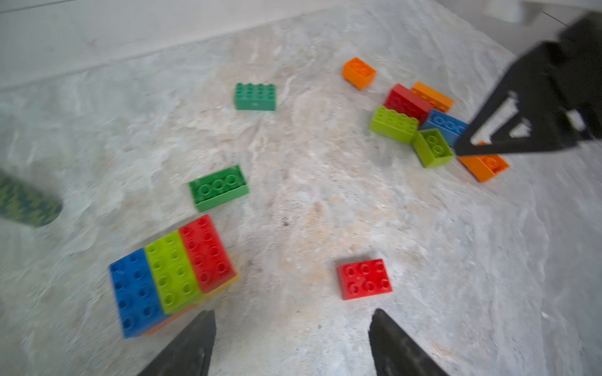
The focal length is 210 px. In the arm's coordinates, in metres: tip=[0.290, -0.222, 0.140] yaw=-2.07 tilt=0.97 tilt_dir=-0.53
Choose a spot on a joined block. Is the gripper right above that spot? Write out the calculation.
Joined block: at (429, 144)
Where the gripper would land: (286, 318)
Error right in the picture ≈ 0.194 m
Error up in the picture ≈ 0.197 m
Picture right, in the arm's axes = (cos(yaw), sin(yaw)) = (cos(-2.07), sin(-2.07)) = (-0.479, -0.878)
Picture up, in the arm's axes = (-sin(yaw), cos(yaw)) = (0.878, -0.479)
Move = error right × picture right + error up × picture up = 0.194 × (-0.479, -0.878) + 0.197 × (0.878, -0.479) = (0.080, -0.265) m
New position = tip + move = (0.290, -0.222) + (0.080, -0.265) = (0.370, -0.487) m
Length of the move = √(0.080² + (-0.265)²) = 0.277 m
Lined up (within 0.02 m)? 0.277 ≥ 0.02, so no
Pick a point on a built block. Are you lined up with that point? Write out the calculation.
Built block: at (362, 277)
Where the gripper would land: (286, 318)
Error right in the picture ≈ 0.075 m
Error up in the picture ≈ 0.033 m
Picture right, in the arm's axes = (cos(yaw), sin(yaw)) = (cos(-2.07), sin(-2.07)) = (-0.479, -0.878)
Picture up, in the arm's axes = (-sin(yaw), cos(yaw)) = (0.878, -0.479)
Move = error right × picture right + error up × picture up = 0.075 × (-0.479, -0.878) + 0.033 × (0.878, -0.479) = (-0.007, -0.082) m
New position = tip + move = (0.290, -0.222) + (-0.007, -0.082) = (0.283, -0.304) m
Length of the move = √((-0.007)² + (-0.082)²) = 0.082 m
Lined up (within 0.02 m)? 0.082 ≥ 0.02, so no
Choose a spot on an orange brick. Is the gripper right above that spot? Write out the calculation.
Orange brick: at (358, 72)
Where the gripper would land: (286, 318)
Error right in the picture ≈ 0.115 m
Error up in the picture ≈ 0.335 m
Picture right, in the arm's axes = (cos(yaw), sin(yaw)) = (cos(-2.07), sin(-2.07)) = (-0.479, -0.878)
Picture up, in the arm's axes = (-sin(yaw), cos(yaw)) = (0.878, -0.479)
Move = error right × picture right + error up × picture up = 0.115 × (-0.479, -0.878) + 0.335 × (0.878, -0.479) = (0.239, -0.261) m
New position = tip + move = (0.290, -0.222) + (0.239, -0.261) = (0.529, -0.483) m
Length of the move = √(0.239² + (-0.261)²) = 0.354 m
Lined up (within 0.02 m)? 0.354 ≥ 0.02, so no
